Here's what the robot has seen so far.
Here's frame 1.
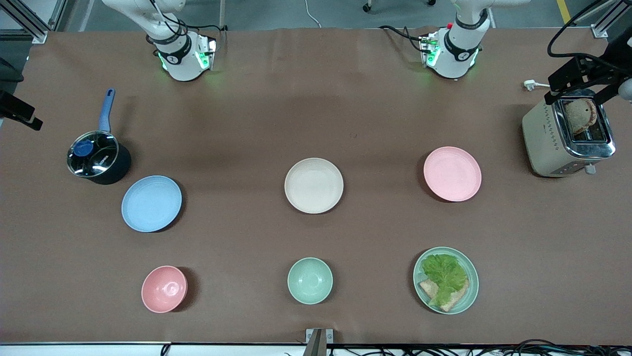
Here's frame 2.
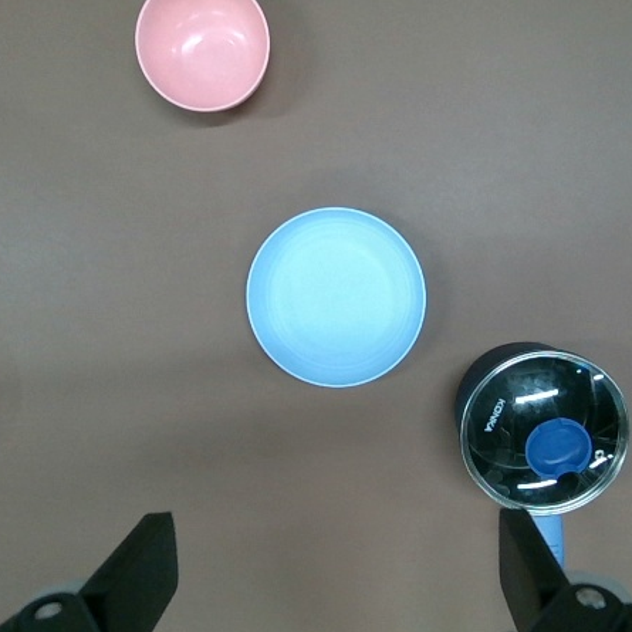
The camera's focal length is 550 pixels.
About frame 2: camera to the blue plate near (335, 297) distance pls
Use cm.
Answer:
62.8
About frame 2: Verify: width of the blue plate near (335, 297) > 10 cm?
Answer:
Yes
